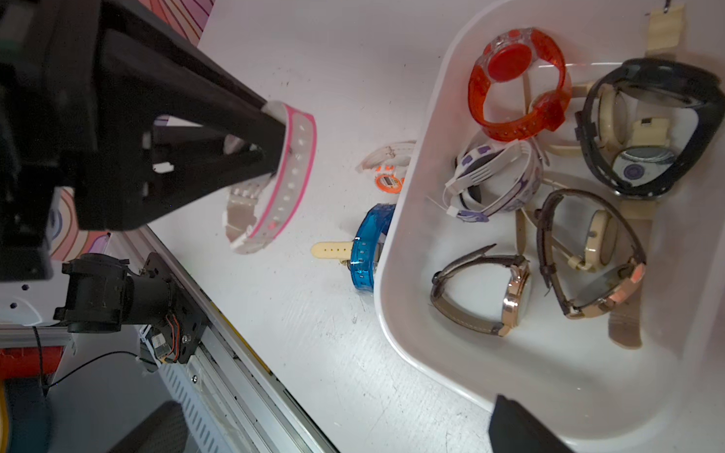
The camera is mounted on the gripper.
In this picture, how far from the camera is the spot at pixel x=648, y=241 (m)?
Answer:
It's about 0.217 m away.
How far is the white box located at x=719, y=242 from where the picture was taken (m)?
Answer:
Roughly 0.161 m from the viewpoint.
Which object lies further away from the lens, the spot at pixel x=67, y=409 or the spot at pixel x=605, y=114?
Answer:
The spot at pixel x=67, y=409 sits farther back.
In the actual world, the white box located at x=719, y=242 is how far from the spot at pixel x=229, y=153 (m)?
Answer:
Straight line: 0.225 m.
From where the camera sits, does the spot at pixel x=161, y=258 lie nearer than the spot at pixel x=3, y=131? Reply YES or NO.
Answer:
NO
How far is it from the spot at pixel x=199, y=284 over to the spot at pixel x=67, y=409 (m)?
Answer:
~0.423 m
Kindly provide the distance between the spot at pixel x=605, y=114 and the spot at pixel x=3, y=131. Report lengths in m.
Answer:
Straight line: 0.284 m.
